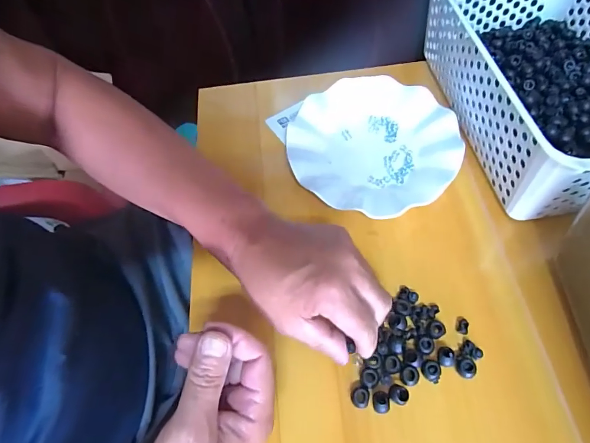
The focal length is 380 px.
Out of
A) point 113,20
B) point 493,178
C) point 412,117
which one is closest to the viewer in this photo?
point 493,178

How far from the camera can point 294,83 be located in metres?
0.50

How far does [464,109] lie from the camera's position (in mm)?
396

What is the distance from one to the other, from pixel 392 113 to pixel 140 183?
285 mm

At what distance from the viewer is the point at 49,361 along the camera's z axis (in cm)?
27.3

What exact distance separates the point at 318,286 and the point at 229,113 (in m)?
0.34

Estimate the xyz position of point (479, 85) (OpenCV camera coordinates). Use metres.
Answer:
(0.176, -0.129, 0.353)

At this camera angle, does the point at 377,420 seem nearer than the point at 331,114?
Yes

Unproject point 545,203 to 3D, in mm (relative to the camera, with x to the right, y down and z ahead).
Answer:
(224, -16, 333)

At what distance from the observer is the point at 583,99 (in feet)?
1.30

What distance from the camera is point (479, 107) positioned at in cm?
36.4

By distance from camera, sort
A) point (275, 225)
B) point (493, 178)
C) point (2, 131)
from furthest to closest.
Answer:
point (493, 178)
point (2, 131)
point (275, 225)

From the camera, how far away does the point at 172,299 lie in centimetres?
44.2

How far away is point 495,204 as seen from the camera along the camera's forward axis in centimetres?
38.8

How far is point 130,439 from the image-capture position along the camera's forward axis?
0.36 meters

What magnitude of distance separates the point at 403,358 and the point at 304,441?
106mm

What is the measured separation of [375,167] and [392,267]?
11.6 cm

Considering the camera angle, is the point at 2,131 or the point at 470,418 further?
the point at 2,131

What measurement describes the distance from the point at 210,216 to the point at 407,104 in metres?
0.27

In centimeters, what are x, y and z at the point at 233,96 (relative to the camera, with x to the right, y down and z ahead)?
(-8.1, -16.6, 51.1)

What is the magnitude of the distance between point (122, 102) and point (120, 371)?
23.9 centimetres

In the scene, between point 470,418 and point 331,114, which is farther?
point 331,114

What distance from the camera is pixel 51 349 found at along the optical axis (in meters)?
0.28
